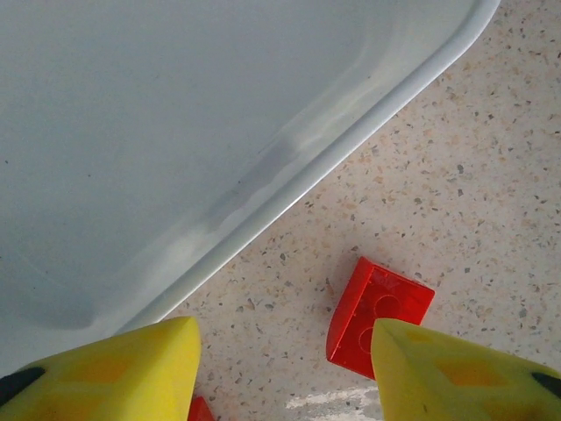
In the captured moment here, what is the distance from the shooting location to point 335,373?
0.175 metres

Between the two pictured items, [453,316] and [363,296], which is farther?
[453,316]

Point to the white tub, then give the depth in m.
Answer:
(175, 131), 0.162 m

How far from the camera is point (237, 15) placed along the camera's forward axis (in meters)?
0.159

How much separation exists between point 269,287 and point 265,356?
0.036 m

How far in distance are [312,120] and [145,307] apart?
0.402 ft

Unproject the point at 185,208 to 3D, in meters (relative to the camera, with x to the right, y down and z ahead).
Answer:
(-0.046, -0.001, 0.165)

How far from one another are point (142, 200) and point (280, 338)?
0.097m

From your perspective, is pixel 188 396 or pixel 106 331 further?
pixel 106 331

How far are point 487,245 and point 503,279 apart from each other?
2.0 centimetres

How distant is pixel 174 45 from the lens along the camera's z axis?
0.520ft

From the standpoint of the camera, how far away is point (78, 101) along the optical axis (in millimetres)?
159

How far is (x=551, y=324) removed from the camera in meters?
0.178

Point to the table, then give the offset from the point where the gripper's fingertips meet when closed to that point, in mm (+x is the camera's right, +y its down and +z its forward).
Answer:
[492,176], offset (105, -51, 77)

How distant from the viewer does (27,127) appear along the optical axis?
159 mm

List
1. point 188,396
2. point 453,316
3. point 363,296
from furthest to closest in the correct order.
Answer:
1. point 453,316
2. point 363,296
3. point 188,396

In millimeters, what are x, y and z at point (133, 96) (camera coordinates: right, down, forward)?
(-69, -54, 160)

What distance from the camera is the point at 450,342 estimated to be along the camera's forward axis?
0.242ft

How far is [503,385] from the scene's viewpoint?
5.9cm
